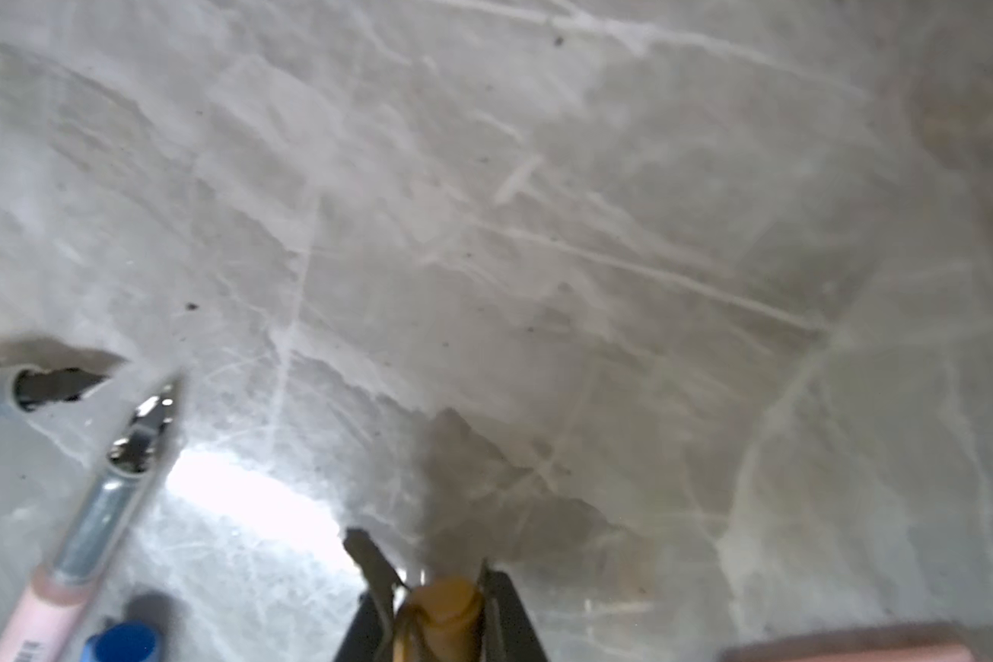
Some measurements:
### If the pink pen at (63, 584) were slid straight up to the top edge of the photo, would it still be in the left half? Answer in JSON.
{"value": "yes"}

### If the gripper pulled the pink pen at (63, 584) sideways toward itself, which way would the pink pen at (63, 584) slide, right or left, from the camera's view? Answer in JSON.
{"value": "right"}

